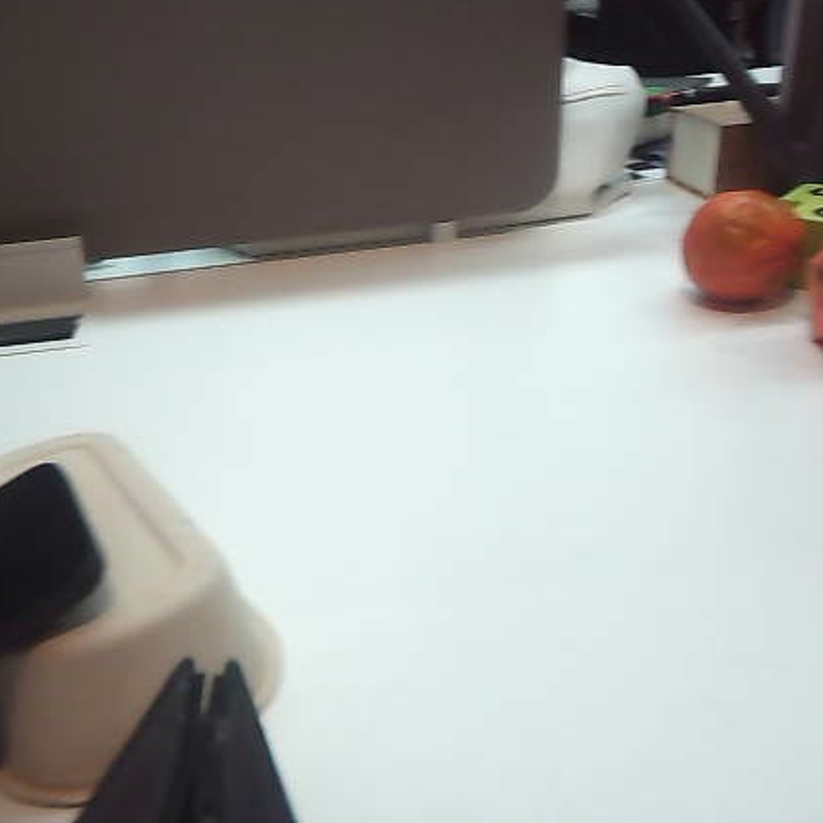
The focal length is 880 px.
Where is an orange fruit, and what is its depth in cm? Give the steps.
Location: (744, 237)
Endpoints: (744, 190), (744, 301)
Span in pixels = 301 - 190 = 111 px
True span: about 7.5 cm
Distance = focal length * true span / span in pixels = 880 * 7.5 / 111 = 59.5 cm
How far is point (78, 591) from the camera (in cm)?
29.5
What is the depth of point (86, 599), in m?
0.31
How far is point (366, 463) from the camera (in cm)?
47.2
